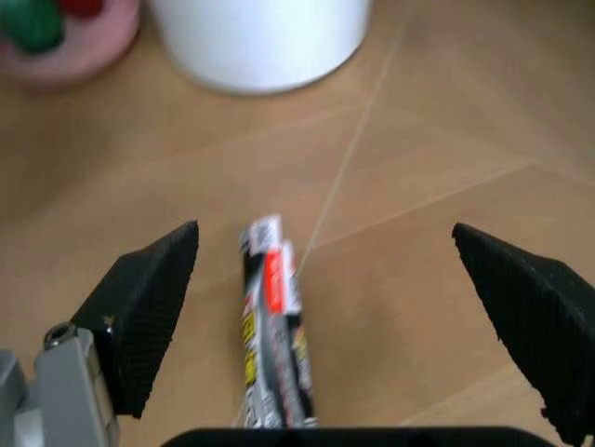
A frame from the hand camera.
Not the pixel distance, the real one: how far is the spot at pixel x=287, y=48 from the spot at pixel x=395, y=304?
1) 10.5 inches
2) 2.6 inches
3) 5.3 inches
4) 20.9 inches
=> 1
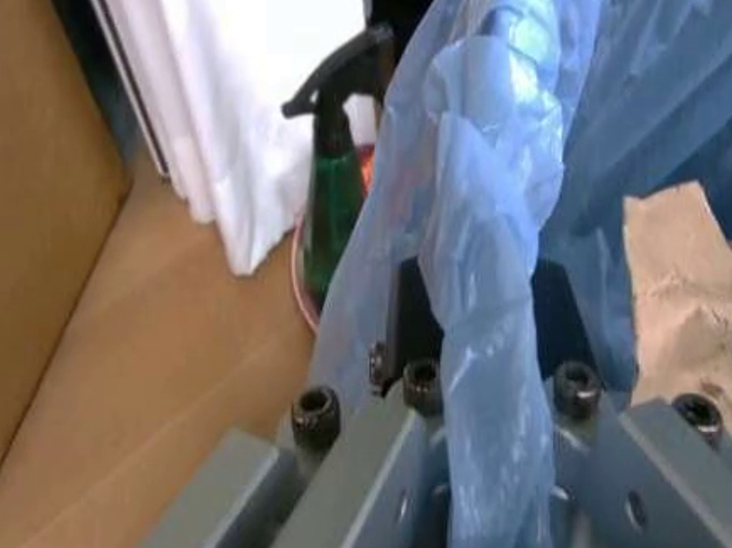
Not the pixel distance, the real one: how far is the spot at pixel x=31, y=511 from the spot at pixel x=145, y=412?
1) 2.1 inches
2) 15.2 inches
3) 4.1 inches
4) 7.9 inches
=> 3
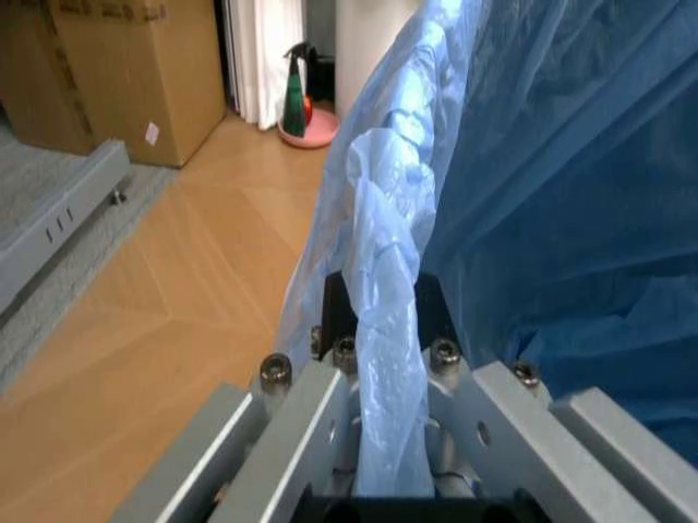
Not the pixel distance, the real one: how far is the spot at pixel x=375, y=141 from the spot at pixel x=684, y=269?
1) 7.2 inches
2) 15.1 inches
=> 1
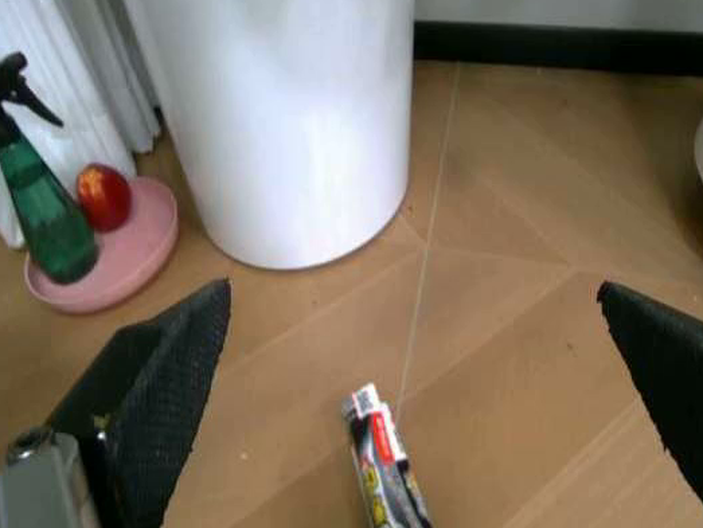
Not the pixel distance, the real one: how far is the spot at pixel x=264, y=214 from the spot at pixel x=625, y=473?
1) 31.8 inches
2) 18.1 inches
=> 2
